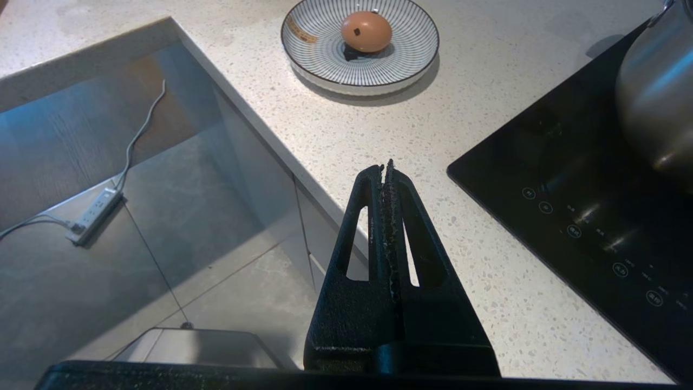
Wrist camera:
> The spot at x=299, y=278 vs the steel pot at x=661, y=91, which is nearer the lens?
the steel pot at x=661, y=91
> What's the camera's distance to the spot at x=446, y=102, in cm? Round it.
39 centimetres
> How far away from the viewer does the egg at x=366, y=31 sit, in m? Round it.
0.38 metres
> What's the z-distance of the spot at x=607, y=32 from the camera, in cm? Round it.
47 centimetres
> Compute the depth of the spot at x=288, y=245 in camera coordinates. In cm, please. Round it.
97 centimetres
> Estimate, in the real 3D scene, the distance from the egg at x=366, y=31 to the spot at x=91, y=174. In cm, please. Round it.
135 centimetres
